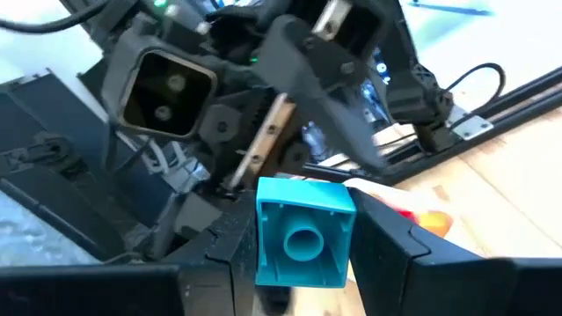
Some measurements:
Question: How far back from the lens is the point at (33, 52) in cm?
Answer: approx. 268.4 centimeters

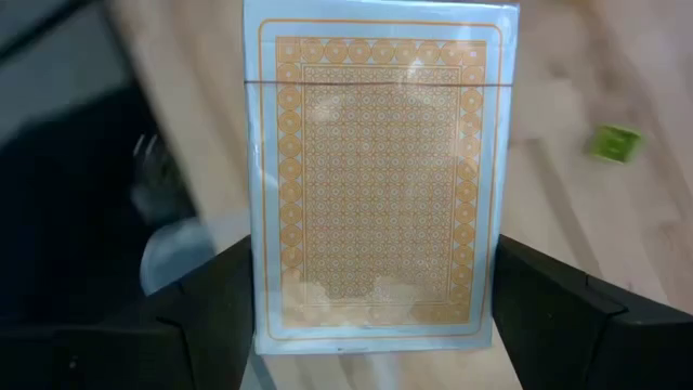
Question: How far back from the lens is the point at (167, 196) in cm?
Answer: approx. 45.9 centimeters

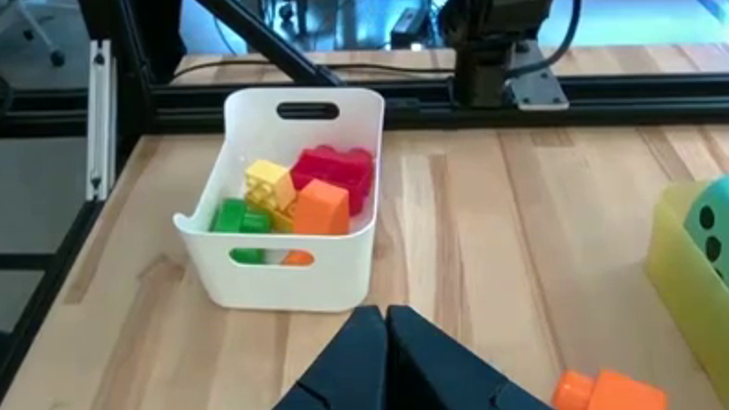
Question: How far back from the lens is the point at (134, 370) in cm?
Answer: approx. 39.5 centimeters

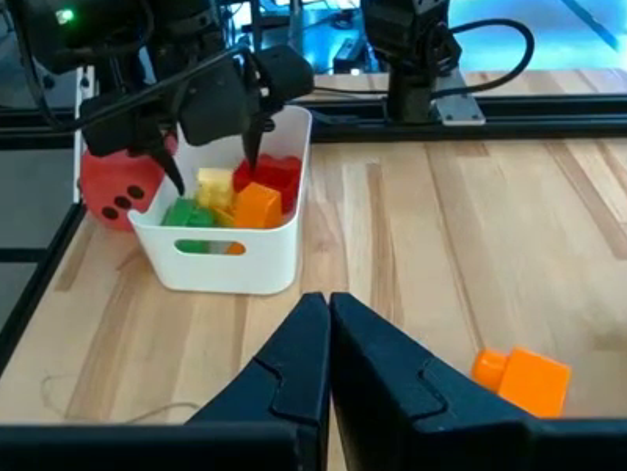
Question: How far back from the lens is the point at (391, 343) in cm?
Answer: approx. 8.1 centimeters

